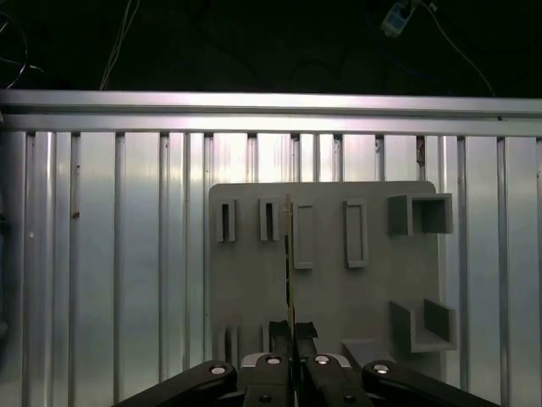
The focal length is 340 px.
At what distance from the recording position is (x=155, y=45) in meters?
1.147

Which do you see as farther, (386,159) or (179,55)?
(179,55)

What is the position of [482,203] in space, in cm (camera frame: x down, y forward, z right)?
(-0.4, 31.7, 20.2)

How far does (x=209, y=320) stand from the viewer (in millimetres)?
302

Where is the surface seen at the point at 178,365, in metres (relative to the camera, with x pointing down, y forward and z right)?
(0.142, 0.299, -0.083)

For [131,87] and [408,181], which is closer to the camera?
[408,181]

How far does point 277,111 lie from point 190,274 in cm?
17.0

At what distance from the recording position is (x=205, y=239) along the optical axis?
30.5 centimetres

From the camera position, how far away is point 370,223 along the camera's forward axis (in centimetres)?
30.3

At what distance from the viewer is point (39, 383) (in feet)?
0.963

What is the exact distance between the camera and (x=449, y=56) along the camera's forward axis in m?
1.197

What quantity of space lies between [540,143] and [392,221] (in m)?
0.176

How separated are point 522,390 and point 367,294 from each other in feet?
0.578

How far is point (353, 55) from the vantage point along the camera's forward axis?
1.177m

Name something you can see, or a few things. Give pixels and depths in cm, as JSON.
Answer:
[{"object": "grey fixture plate", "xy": [339, 297], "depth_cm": 30.0}]

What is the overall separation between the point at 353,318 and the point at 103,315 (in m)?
0.224

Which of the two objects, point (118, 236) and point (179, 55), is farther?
point (179, 55)

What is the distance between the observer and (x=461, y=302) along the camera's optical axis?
1.027 ft
